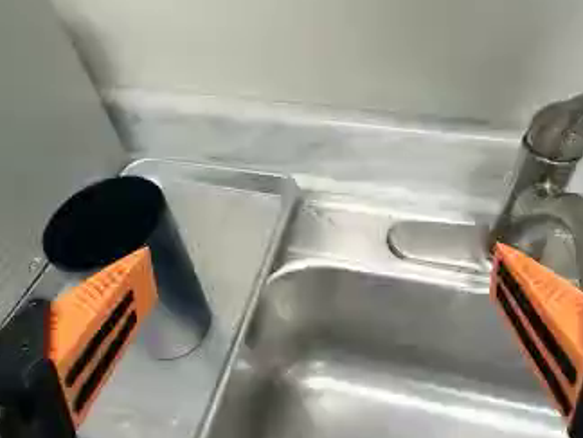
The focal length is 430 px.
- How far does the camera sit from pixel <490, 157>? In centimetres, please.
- Somewhere near 47 centimetres.
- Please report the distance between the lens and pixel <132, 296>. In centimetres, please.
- Maybe 17 centimetres.
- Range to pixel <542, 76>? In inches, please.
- Its depth is about 16 inches.
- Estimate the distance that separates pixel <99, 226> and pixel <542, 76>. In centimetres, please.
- ~44 centimetres
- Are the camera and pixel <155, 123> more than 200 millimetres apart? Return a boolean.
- True
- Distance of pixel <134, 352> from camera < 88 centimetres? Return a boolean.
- True
